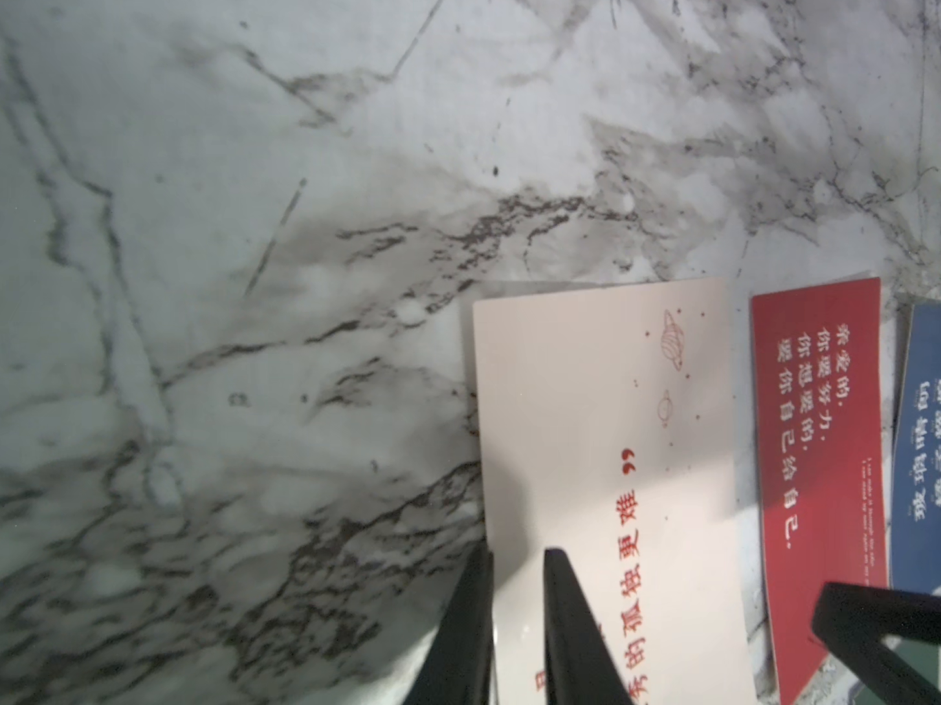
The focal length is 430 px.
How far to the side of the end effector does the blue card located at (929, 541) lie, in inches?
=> right by 8.2 inches
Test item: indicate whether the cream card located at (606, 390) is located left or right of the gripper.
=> right
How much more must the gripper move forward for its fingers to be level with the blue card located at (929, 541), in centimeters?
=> approximately 8.4 centimeters
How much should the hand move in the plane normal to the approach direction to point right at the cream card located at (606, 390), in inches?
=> right by 0.9 inches / up by 1.1 inches
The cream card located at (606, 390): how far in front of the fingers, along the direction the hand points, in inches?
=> approximately 1.0 inches
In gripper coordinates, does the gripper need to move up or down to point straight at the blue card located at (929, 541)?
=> down
